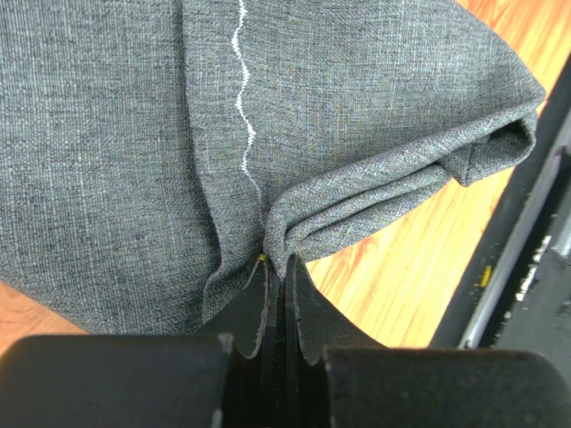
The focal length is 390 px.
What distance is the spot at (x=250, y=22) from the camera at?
14.5 cm
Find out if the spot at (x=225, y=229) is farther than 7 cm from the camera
Yes
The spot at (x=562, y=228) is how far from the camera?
21.5 cm
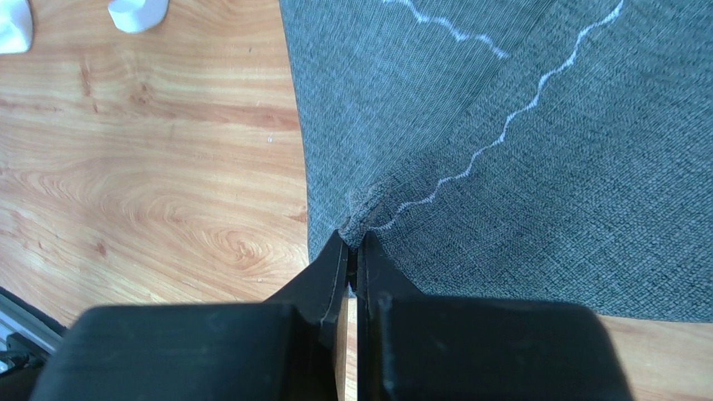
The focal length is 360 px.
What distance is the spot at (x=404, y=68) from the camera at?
19.6 cm
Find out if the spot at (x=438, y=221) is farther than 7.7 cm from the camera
Yes
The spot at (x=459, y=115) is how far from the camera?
18.4 cm
